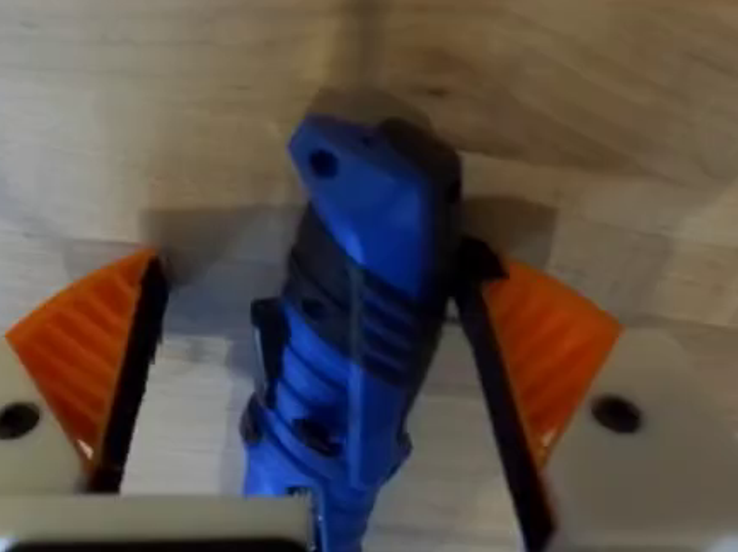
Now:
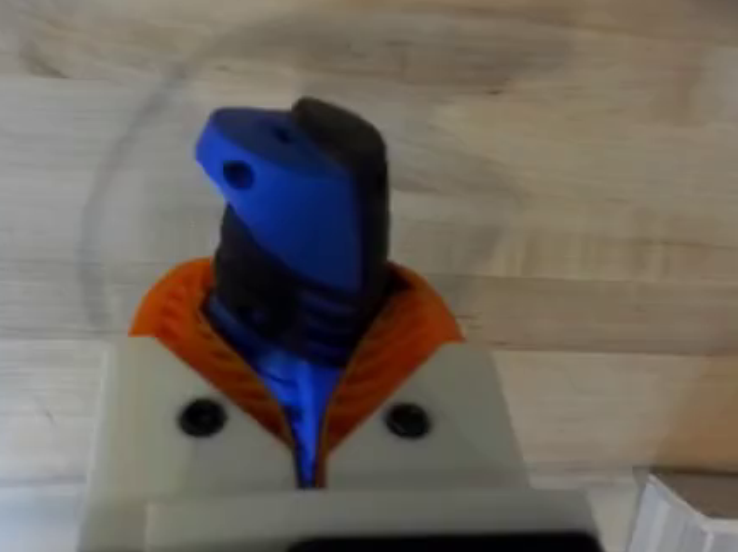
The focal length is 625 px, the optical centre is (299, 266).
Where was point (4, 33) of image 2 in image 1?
out of view
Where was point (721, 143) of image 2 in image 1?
out of view
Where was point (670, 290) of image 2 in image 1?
out of view
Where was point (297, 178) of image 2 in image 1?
moved
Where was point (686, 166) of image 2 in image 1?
out of view
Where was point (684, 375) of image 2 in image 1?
out of view
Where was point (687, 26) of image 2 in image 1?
out of view
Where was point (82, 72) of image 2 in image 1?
out of view
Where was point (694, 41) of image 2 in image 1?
out of view
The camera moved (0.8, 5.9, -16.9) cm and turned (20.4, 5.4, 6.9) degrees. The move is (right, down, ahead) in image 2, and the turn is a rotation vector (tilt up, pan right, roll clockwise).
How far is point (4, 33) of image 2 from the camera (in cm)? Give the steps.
Same point in image 1: out of view, so can't triangulate
Estimated depth ≈ 32.1 cm
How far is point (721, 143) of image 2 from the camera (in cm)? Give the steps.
Same point in image 1: out of view, so can't triangulate
Estimated depth ≈ 38.6 cm
